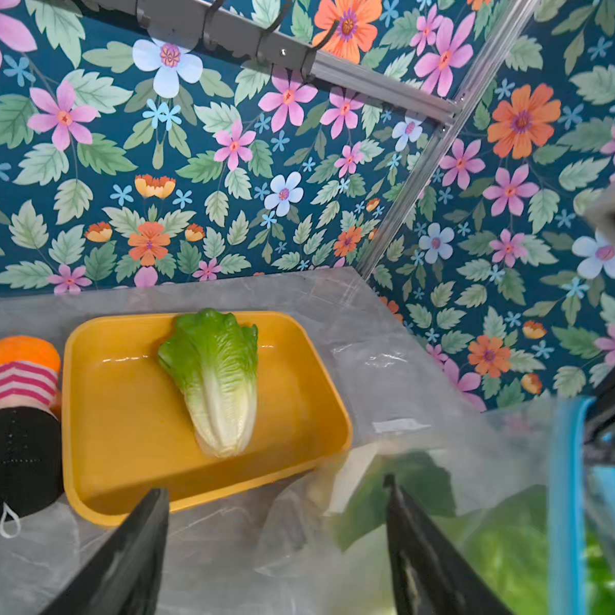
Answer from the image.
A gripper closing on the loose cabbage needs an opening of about 0.11 m.
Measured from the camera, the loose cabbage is 0.44 m away.
